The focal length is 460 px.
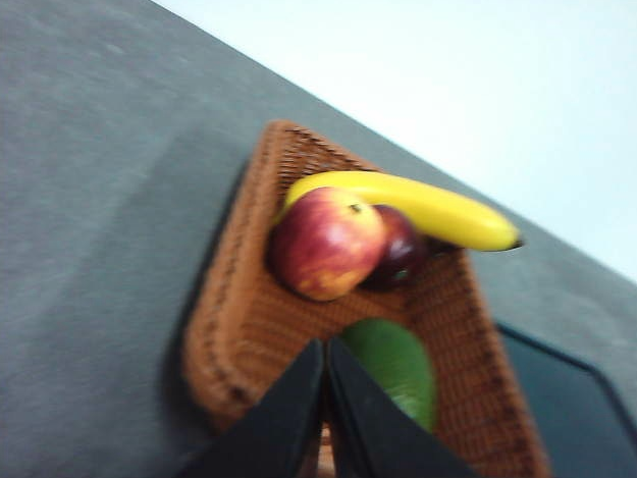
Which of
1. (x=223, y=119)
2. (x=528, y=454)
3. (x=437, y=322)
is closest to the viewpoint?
(x=528, y=454)

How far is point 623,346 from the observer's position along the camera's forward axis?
24.47 inches

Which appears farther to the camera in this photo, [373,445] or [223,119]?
[223,119]

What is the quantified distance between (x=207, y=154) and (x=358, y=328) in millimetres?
230

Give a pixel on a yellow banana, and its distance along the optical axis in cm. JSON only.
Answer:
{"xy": [420, 208], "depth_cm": 37.6}

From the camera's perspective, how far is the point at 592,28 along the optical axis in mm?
649

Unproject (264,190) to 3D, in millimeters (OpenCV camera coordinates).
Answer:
(-34, -30, 288)

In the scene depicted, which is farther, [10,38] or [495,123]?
[495,123]

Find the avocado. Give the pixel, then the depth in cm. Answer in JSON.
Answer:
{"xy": [396, 365], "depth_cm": 23.5}

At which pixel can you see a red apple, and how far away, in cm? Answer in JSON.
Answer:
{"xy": [326, 244], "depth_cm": 28.3}

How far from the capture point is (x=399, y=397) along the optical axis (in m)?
0.222

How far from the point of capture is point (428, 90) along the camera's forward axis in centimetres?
70.0

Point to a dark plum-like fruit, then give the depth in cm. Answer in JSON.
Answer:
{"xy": [402, 251], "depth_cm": 34.4}

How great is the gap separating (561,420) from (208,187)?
0.358 metres

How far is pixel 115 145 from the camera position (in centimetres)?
34.8

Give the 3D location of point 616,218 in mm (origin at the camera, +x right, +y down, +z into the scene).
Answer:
(547, -37, 847)

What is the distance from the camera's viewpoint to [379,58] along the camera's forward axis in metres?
0.671

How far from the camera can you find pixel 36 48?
1.274ft

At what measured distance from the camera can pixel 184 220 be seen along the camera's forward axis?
327mm

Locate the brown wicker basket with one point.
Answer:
[236,332]

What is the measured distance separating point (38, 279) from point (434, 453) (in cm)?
22.6

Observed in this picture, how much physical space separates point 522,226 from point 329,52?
441 mm
